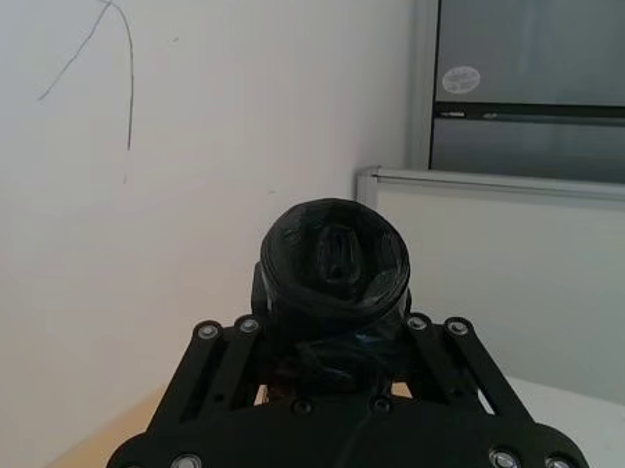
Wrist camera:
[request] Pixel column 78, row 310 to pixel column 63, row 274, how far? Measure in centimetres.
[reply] 3.5
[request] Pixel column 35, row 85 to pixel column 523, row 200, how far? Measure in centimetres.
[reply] 64.2
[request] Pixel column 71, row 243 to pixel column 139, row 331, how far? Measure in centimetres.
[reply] 12.1
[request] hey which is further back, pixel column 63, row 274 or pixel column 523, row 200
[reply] pixel column 523, row 200
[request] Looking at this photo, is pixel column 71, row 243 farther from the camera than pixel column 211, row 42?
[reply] No
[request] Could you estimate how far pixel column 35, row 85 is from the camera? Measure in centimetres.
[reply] 32.4
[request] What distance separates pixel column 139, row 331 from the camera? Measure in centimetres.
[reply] 47.0
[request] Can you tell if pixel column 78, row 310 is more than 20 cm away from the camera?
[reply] Yes
